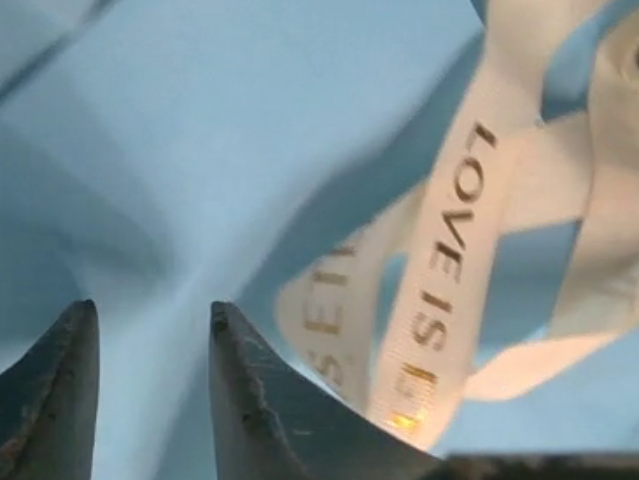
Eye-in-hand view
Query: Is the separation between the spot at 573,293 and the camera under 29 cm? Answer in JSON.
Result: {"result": true}
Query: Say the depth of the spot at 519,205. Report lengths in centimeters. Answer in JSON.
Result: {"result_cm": 19.2}
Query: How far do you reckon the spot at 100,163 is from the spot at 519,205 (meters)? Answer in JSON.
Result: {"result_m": 0.103}
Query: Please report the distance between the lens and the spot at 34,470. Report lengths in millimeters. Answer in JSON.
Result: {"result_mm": 70}
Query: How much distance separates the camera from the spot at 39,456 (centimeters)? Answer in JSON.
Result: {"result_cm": 7.4}
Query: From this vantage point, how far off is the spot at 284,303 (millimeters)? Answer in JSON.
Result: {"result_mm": 181}
